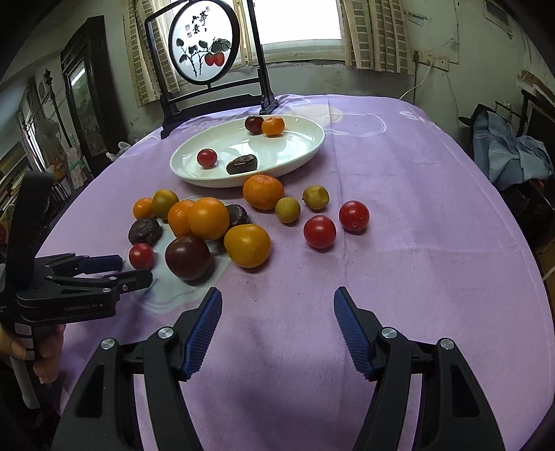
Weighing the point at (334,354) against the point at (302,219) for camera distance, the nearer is the point at (334,354).
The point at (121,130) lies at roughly 121.7 cm from the camera.
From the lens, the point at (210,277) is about 18.3 cm away.
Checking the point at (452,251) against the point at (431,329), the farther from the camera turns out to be the point at (452,251).
